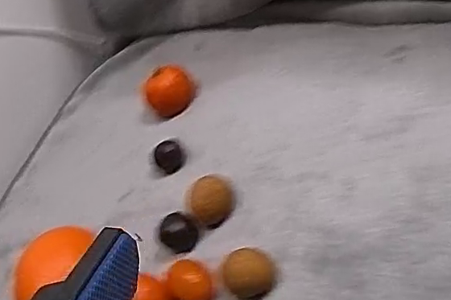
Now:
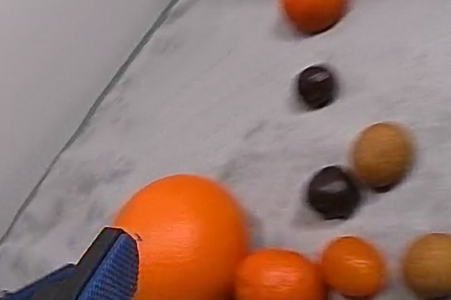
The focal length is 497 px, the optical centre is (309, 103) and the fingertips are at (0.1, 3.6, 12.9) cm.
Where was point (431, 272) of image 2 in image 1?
[239, 276]
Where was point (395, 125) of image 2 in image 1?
[217, 176]
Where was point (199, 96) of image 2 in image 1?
[86, 174]
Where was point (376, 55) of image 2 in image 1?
[213, 127]
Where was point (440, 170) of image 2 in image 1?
[255, 206]
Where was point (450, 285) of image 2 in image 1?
[257, 286]
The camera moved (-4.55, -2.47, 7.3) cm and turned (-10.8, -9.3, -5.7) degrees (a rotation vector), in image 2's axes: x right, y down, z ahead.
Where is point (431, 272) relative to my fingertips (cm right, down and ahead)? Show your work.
Same point in image 1: (239, 276)
Lens distortion: too large to triangulate
Estimated depth ~ 16.9 cm
Right of the camera ~ 4.4 cm
Down from the camera ~ 6.1 cm
Offset = (right, down, depth) - fingertips = (4.4, 6.1, 16.9) - (0.1, 3.6, 12.9) = (4.3, 2.5, 4.0) cm
Would closing now pinch that exact spot? no
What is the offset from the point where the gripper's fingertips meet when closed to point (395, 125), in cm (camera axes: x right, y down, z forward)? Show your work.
Same point in image 1: (217, 176)
Lens distortion: small
With the camera's turn undone = (217, 176) rotated by (10.8, 9.3, 5.7) degrees = (297, 76)
Parallax in x = 297 - 395 = -98 px
Pixels from centre = 297 - 309 = -12 px
Depth = (focal length * move right - pixels from centre * move ahead) / parallax = (497 * (-4.55) - (-12) * 7.3) / (-98) = (-2261.35 - (-87.6)) / (-98) = -2173.75 / (-98) = 22.2 cm
Right of the camera = (x - centre x) * depth / focal length = (395 - 309) * 22.2 / 497 = 3.8 cm
Down from the camera = (y - centre y) * depth / focal length = (125 - 103) * 22.2 / 497 = 1.0 cm
Offset = (right, down, depth) - fingertips = (3.8, 1.0, 22.2) - (0.1, 3.6, 12.9) = (3.7, -2.6, 9.3) cm
Would closing now pinch that exact spot? no
